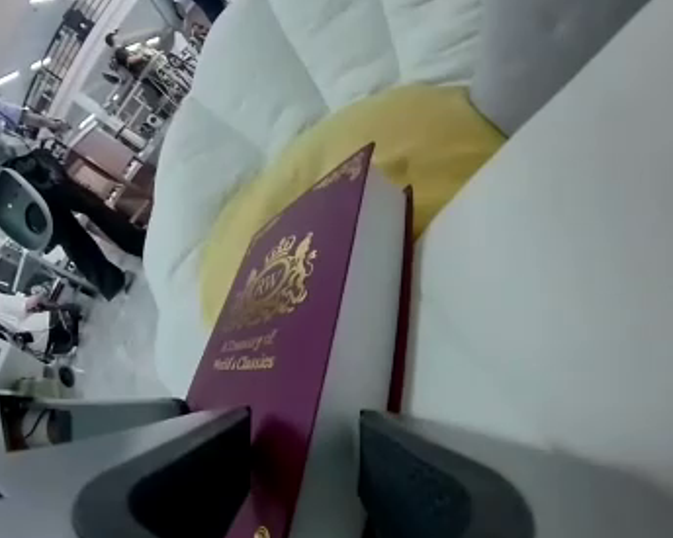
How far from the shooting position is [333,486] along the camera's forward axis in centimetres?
9.1

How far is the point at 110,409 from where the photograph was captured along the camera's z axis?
153mm

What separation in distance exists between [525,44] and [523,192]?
0.15m

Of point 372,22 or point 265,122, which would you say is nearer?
point 372,22

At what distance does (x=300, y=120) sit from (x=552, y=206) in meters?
0.44

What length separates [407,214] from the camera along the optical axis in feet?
0.51

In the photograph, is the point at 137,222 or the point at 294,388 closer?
the point at 294,388

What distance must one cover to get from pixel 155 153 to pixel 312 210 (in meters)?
2.39

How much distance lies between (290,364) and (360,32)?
431mm

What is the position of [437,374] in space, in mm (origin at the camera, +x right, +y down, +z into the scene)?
(40, 41, 110)

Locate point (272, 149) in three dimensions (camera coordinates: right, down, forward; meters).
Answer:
(-0.107, -0.206, 0.479)

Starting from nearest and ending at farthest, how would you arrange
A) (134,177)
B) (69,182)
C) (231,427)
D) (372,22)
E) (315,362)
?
(231,427) → (315,362) → (372,22) → (69,182) → (134,177)

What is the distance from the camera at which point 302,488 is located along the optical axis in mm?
84

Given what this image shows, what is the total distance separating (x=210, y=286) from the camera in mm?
366

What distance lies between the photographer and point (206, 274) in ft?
1.27

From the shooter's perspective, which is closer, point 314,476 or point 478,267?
point 314,476

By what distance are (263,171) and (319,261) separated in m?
0.38

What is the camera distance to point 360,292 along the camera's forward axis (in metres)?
0.12

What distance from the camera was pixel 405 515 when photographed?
0.07m

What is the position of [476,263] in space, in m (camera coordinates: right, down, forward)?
(0.059, -0.002, 0.121)

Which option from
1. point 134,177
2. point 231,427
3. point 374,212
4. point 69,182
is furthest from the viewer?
point 134,177

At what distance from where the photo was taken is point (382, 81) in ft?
1.21

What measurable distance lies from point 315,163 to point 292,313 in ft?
0.84
